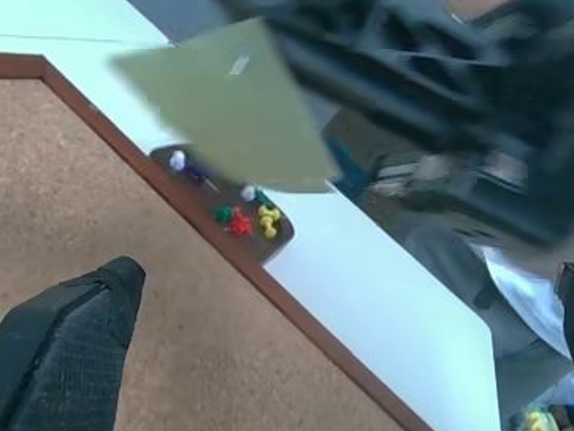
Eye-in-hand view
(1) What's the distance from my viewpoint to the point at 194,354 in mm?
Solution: ~239 millimetres
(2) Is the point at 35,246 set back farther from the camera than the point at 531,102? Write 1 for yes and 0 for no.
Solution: 1
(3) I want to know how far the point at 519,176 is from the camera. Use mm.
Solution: ~130 millimetres
